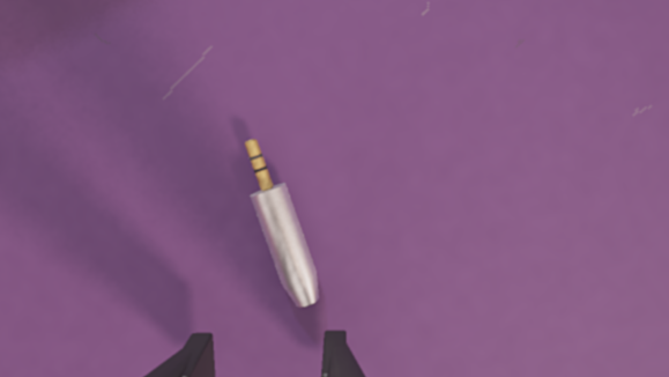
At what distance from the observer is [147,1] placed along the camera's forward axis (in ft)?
0.486

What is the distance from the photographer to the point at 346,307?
0.159m

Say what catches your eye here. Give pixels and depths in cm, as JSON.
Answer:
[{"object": "plug", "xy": [283, 233], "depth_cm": 14.6}]

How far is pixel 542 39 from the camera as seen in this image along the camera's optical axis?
0.145 meters

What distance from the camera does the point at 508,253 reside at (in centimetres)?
15.5

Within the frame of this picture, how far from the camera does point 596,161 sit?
15.0 cm

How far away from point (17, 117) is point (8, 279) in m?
0.047

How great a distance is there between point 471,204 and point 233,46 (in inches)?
3.05

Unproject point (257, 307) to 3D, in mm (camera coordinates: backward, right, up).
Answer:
(-160, -22, -34)

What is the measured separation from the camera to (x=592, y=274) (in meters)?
0.155

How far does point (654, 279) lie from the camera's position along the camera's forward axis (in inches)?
6.07

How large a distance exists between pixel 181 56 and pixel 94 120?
0.031 m

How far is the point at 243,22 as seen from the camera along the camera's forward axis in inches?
5.82

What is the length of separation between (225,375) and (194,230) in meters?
0.044

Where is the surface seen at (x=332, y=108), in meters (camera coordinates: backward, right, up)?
(-0.150, -0.001, 0.022)
